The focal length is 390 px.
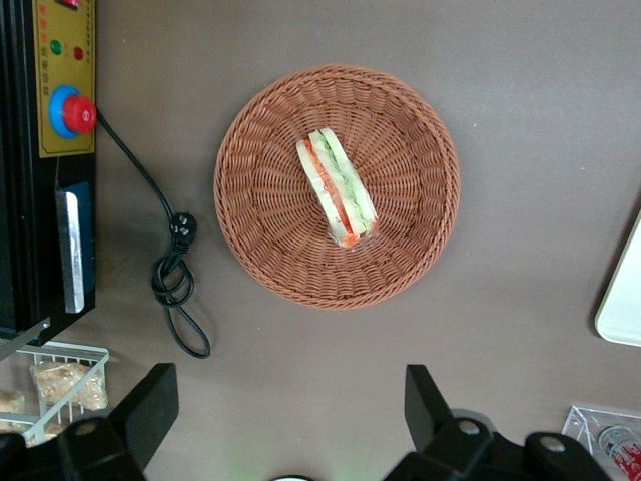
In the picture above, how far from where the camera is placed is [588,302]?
54.4 centimetres

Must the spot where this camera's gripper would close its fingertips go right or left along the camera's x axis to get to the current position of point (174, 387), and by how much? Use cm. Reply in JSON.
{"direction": "left", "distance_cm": 4.5}

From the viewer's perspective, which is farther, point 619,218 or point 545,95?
point 619,218

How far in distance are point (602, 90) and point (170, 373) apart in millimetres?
558

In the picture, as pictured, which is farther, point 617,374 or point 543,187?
point 617,374

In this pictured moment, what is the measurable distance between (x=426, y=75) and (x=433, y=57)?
0.021 meters

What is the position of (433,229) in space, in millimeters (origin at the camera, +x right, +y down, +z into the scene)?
(136, -19, 479)

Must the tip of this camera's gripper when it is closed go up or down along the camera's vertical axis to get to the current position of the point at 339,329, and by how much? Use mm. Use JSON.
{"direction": "down", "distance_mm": 71}

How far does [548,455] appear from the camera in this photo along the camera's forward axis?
0.091 meters

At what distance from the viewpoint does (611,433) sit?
1.958 ft

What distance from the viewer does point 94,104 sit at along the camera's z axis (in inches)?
19.18

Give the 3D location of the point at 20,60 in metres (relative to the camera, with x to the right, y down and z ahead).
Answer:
(-0.288, -0.176, 0.370)

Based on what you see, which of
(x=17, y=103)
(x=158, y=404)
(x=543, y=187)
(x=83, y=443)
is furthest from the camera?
(x=543, y=187)

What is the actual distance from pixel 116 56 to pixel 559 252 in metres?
0.629

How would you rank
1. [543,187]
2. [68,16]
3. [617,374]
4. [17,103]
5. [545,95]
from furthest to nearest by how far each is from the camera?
[617,374], [543,187], [545,95], [68,16], [17,103]

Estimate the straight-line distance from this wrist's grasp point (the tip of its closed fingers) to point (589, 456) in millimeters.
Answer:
104

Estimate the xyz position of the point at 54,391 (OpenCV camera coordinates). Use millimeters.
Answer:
(-403, 218, 579)

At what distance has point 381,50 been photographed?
0.464 meters

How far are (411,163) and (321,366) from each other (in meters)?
0.328

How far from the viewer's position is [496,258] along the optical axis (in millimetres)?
532

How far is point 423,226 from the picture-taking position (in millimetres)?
495

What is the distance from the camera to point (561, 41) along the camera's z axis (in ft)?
1.481

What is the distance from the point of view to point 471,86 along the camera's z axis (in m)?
0.471

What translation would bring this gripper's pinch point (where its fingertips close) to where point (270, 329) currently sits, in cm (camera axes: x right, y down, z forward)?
(-6.6, 7.2, 41.8)

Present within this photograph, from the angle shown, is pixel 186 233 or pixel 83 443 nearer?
pixel 83 443

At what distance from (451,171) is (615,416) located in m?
0.483

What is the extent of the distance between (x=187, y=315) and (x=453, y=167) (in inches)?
16.48
